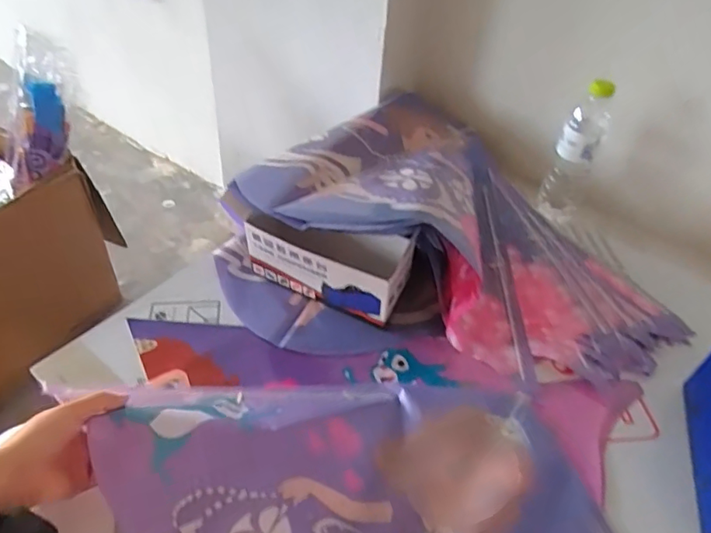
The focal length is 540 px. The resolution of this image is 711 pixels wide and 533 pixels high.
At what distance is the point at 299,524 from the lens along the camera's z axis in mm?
499

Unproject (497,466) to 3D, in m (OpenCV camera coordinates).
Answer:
(0.148, 0.208, 0.560)

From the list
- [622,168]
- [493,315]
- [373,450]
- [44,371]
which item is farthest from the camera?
[622,168]

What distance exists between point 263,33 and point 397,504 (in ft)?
4.915

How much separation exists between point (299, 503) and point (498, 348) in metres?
0.328

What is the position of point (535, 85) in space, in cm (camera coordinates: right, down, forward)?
(33.6, -33.8, 102.1)

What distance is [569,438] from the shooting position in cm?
61.4

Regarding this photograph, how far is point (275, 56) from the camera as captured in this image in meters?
1.740

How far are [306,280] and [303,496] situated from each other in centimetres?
28.2

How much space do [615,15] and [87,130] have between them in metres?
1.584

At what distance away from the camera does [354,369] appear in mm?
665

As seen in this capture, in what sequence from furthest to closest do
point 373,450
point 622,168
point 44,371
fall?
1. point 622,168
2. point 44,371
3. point 373,450

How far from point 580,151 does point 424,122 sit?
0.251 meters

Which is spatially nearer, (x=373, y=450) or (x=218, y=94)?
(x=373, y=450)

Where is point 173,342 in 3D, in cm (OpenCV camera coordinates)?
(-23.1, 9.6, 68.0)

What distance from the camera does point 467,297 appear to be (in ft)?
2.227

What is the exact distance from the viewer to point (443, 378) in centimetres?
66.8

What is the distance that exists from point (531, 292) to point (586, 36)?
0.547 meters

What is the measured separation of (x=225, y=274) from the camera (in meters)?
0.763

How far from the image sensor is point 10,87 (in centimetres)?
208.7

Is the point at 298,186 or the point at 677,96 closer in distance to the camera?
the point at 298,186

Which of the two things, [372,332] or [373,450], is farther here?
[372,332]

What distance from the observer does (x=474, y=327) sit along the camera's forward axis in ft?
2.375
